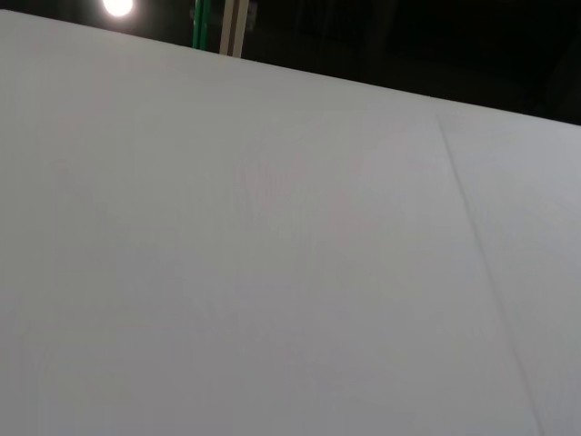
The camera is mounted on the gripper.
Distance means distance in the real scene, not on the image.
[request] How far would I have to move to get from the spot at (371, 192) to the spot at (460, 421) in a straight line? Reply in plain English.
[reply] About 37.1 cm apart.
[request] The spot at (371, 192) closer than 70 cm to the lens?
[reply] Nope
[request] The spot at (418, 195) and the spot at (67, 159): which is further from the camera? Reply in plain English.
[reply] The spot at (418, 195) sits farther back.
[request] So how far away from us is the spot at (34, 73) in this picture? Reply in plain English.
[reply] Somewhere near 87.9 cm.
